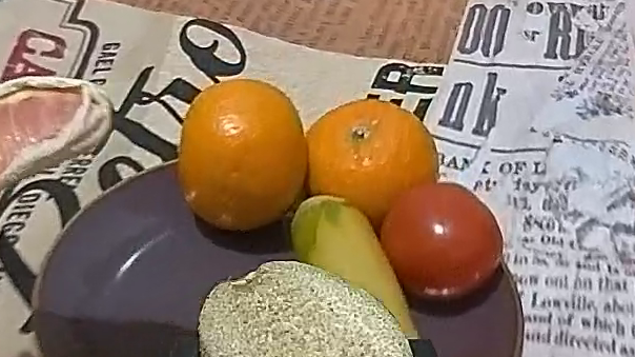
Q1. the small orange at [243, 130] how wide
In centimetres, please. Roughly is fine. Spell it out.
A1. six centimetres

Q2. Can you tell how far the plate at [132, 268] is from the camera, in centimetres? Roughly is fine. Spell it out.
A2. twenty-seven centimetres

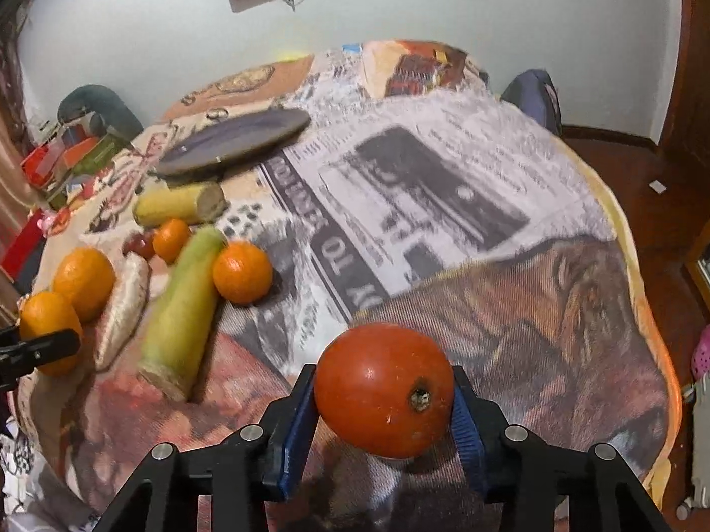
Q3. the tomato at [382, 379] how wide
In centimetres, please. Roughly is fine. Spell it out.
A3. five centimetres

Q4. Can you tell how far the tomato at [382, 379] is from the camera, in centimetres? Roughly is fine. Spell it out.
A4. nine centimetres

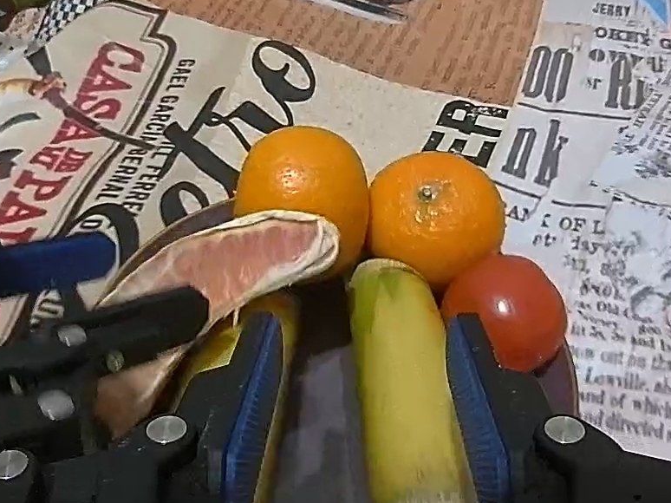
Q5. Can you tell how far the small orange at [435, 209] is from the camera, in centimetres? Roughly is fine. Spell it out.
A5. twenty-two centimetres

